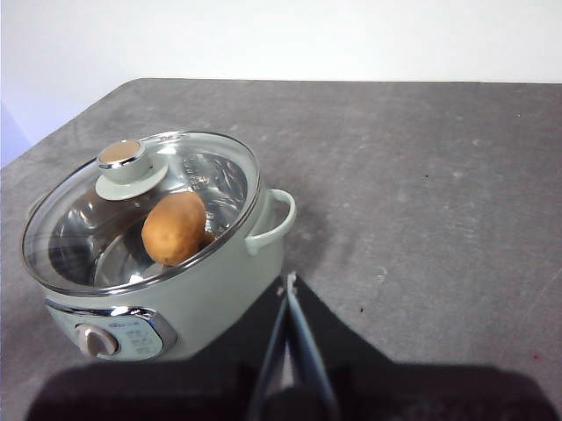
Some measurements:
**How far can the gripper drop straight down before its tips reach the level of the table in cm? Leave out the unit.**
25.9

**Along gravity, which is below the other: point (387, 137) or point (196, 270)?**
point (387, 137)

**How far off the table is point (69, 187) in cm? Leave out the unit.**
13.6

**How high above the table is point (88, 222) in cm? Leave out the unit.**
9.6

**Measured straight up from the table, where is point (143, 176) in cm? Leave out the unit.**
16.9

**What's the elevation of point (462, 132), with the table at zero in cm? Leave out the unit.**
0.0

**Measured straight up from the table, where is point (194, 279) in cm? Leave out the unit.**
11.8

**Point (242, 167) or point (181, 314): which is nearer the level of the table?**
point (181, 314)

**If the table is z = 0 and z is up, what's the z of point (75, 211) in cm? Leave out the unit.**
11.5

